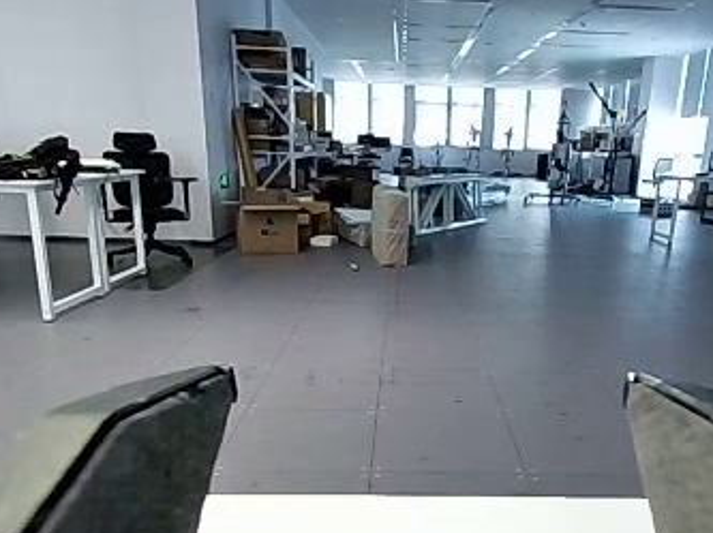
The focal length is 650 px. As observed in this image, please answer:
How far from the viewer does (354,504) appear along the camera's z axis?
1.505 ft

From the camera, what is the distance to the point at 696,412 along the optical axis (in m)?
0.07

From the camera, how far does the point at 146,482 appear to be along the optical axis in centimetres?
7.4

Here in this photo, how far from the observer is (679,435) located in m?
0.07

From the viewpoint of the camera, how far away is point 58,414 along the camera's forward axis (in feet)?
0.24

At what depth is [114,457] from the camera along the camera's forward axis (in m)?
0.07

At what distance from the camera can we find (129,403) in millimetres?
76

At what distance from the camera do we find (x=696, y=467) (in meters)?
0.07
